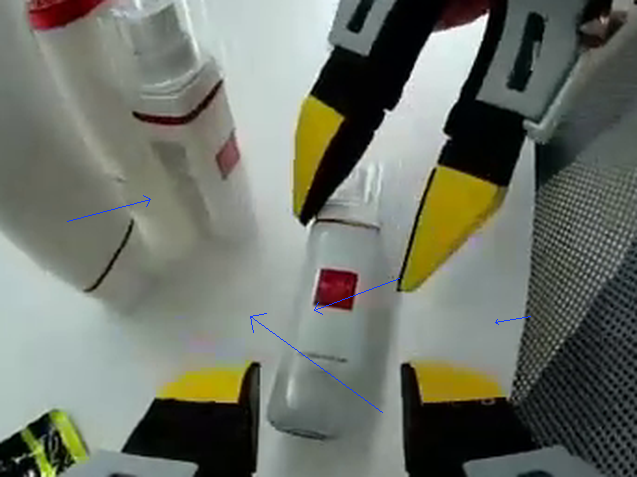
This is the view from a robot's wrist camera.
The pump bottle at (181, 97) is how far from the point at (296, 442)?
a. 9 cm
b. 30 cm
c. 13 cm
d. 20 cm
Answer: c. 13 cm
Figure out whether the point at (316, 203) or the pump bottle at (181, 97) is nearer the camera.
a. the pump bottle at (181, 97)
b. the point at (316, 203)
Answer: a. the pump bottle at (181, 97)
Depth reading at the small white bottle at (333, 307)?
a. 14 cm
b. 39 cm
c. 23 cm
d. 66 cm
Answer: a. 14 cm
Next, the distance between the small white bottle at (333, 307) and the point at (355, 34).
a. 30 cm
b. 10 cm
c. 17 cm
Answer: b. 10 cm
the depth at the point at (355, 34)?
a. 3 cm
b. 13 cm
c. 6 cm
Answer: b. 13 cm
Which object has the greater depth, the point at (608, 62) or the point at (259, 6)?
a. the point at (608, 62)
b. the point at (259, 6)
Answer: b. the point at (259, 6)
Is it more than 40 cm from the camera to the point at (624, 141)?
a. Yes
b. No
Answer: b. No
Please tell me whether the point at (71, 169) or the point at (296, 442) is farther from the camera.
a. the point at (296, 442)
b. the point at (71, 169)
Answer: a. the point at (296, 442)
